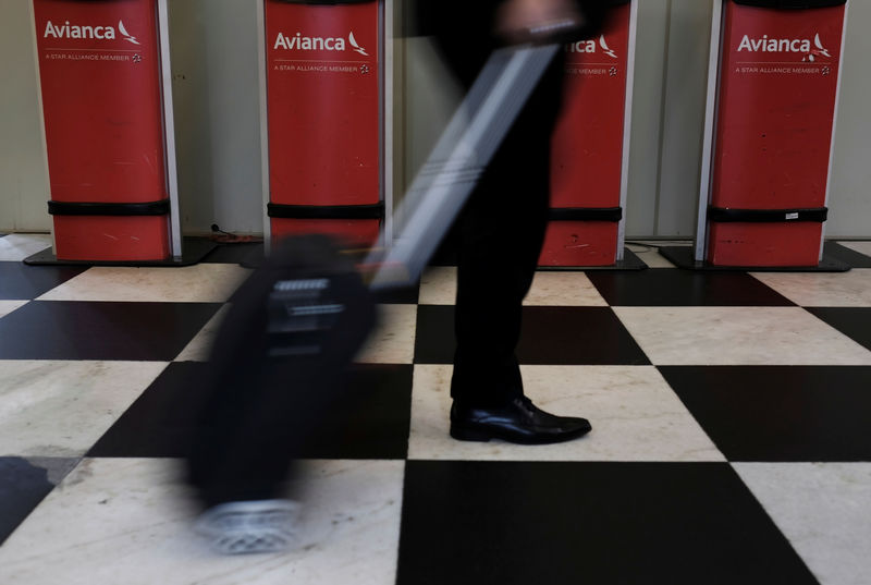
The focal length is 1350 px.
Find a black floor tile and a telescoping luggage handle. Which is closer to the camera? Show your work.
Black floor tile: pixel (336, 438), depth ~ 278.6 cm
Telescoping luggage handle: pixel (458, 161), depth ~ 246.0 cm
Compare the depths: 246.0 < 278.6
Closer: telescoping luggage handle
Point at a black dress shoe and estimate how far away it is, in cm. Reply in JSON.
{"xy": [514, 424], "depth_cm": 274.6}
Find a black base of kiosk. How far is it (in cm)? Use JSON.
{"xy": [187, 257], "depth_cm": 446.4}
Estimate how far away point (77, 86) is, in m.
4.248
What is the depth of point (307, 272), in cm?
222.5
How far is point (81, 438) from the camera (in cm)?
277.3
